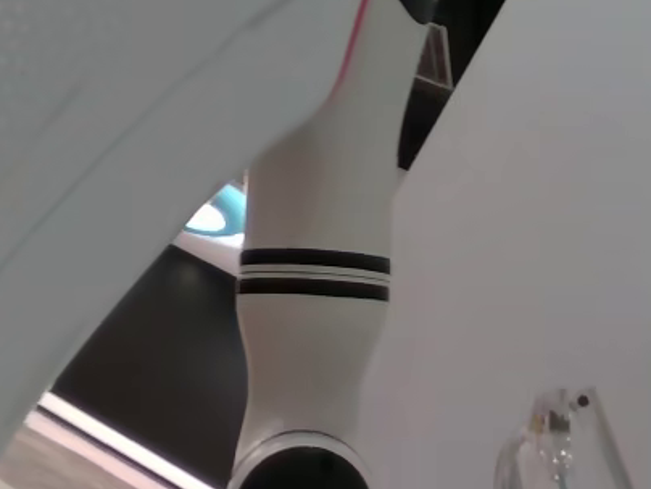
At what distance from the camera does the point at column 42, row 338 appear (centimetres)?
approximately 26.2 cm
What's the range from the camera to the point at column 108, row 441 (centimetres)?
approximately 518.6 cm
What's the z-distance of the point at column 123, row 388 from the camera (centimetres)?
approximately 522.0 cm
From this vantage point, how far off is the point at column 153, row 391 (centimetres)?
approximately 517.0 cm
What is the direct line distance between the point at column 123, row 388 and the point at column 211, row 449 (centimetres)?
approximately 60.4 cm
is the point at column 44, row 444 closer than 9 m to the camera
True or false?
true
